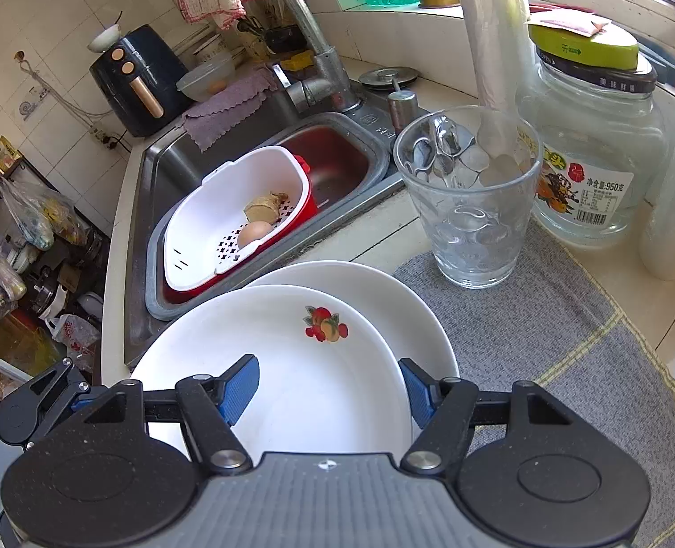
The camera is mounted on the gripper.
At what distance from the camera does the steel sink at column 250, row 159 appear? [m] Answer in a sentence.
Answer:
The camera is separated from the steel sink at column 250, row 159 by 0.427 meters.
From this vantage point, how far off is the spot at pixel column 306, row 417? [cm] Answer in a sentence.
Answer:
The spot at pixel column 306, row 417 is at a depth of 14.5 centimeters.
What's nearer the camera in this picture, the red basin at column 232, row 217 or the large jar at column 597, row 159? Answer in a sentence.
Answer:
In this photo, of the red basin at column 232, row 217 and the large jar at column 597, row 159, the one closer to the camera is the large jar.
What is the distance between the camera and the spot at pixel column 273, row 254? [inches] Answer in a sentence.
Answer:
The camera sees the spot at pixel column 273, row 254 at a depth of 10.9 inches.
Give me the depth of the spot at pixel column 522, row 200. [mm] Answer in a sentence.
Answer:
The depth of the spot at pixel column 522, row 200 is 139 millimeters.
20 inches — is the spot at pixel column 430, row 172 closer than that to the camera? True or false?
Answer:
true
